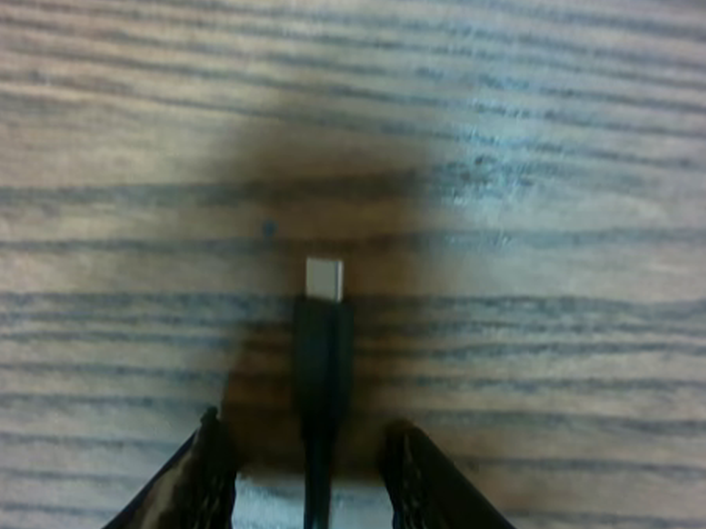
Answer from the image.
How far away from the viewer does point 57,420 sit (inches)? around 4.0 in
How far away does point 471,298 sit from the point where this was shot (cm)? around 9.7 cm
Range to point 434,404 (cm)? around 9.9 cm
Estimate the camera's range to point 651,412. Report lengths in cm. around 9.8 cm
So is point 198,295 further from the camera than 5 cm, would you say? yes
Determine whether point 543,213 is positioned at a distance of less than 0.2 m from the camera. yes
